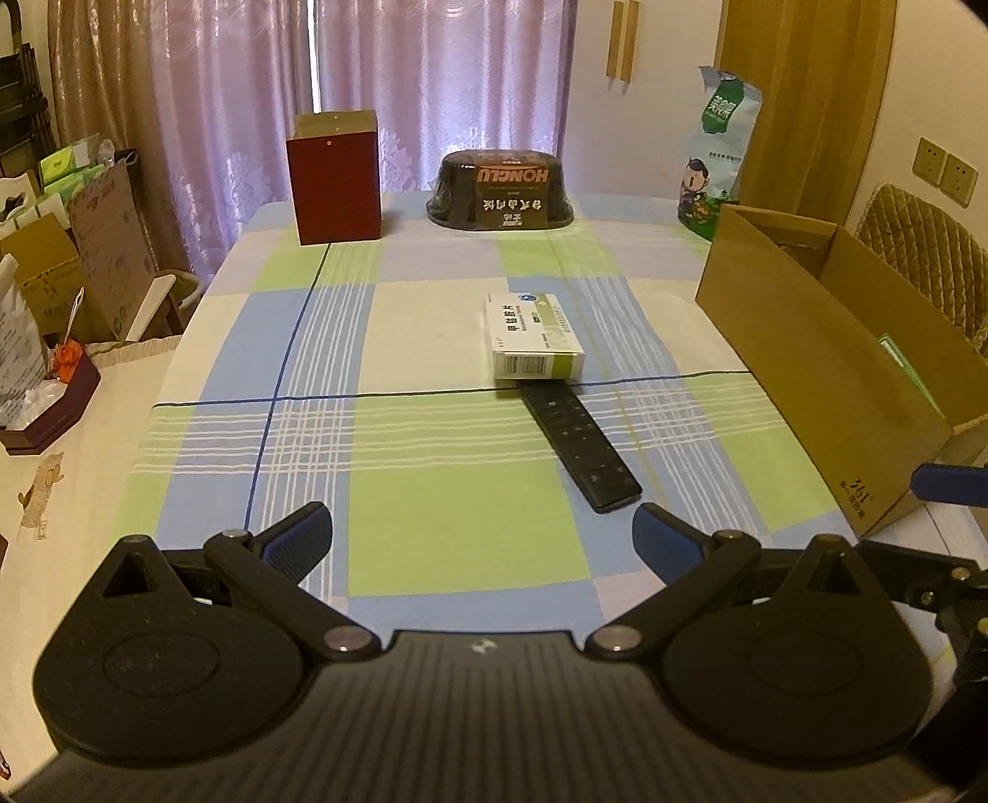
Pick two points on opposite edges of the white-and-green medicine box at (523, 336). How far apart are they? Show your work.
Physical span ≈ 7.0 cm
Edge pixels: (489, 337), (575, 336)
Apparent span = √((575 - 489)² + (337 - 336)²) = 86 px
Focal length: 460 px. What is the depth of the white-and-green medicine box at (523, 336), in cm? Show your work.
Depth = focal length × physical span / apparent span = 460 × 7.0 / 86 = 37.4 cm
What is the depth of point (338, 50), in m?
1.091
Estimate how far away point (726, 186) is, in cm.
55.2
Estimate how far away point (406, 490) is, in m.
0.303
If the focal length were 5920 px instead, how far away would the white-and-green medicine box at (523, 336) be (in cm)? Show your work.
Depth = focal length × physical span / apparent span = 5920 × 7.0 / 86 = 481.9 cm
